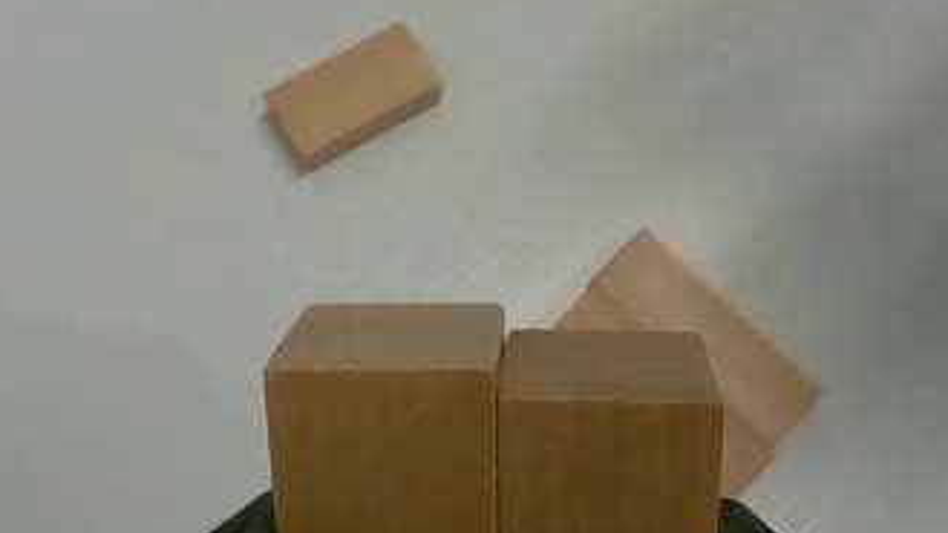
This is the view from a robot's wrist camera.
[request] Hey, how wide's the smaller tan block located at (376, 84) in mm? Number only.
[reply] 27
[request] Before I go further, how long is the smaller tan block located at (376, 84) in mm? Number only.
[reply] 51
